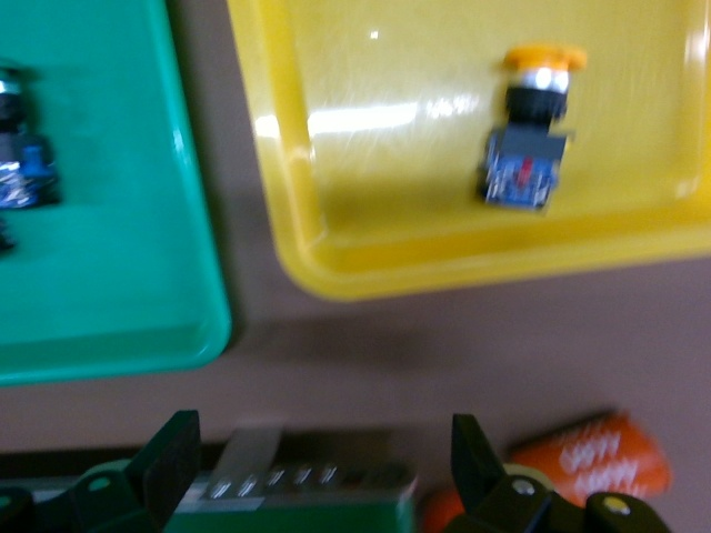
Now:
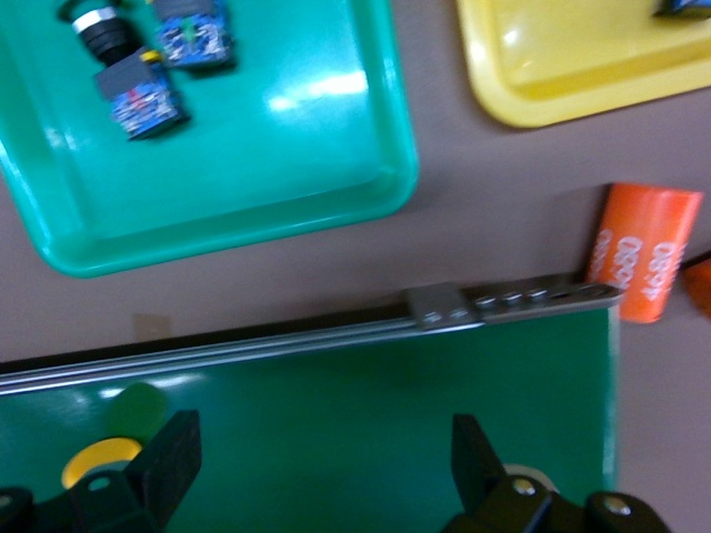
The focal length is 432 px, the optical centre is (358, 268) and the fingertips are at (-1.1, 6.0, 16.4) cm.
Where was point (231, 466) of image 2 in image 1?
out of view
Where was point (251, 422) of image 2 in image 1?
out of view
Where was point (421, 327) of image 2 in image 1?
[207, 498]
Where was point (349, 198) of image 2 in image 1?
[167, 341]
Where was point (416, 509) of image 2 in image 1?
out of view
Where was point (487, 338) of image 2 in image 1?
[265, 524]
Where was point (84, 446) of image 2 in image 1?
out of view
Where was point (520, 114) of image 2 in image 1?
[324, 286]
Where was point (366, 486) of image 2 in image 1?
out of view
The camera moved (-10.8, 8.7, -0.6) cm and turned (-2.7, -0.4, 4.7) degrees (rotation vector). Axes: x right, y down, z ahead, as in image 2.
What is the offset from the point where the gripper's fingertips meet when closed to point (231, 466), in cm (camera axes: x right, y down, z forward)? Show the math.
Same point in image 1: out of view, so can't triangulate
Depth by eye ≈ 26.7 cm
Right of the camera ≈ -7.9 cm
Down from the camera ≈ 12.4 cm
From the fingertips = (right, down, depth) - fingertips = (-7.9, 12.4, 26.7) - (-1.1, 6.0, 16.4) = (-6.8, 6.4, 10.3) cm
Would closing now pinch that exact spot? no
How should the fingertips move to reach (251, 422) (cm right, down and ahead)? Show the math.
Same point in image 1: out of view, so can't triangulate
Depth by eye ≈ 25.7 cm
Right of the camera = (x - centre x) * depth / focal length = (251 - 358) * 25.7 / 432 = -6.4 cm
Down from the camera = (y - centre y) * depth / focal length = (422 - 268) * 25.7 / 432 = 9.2 cm
From the fingertips = (right, down, depth) - fingertips = (-6.4, 9.2, 25.7) - (-1.1, 6.0, 16.4) = (-5.3, 3.2, 9.3) cm
Would closing now pinch that exact spot? no
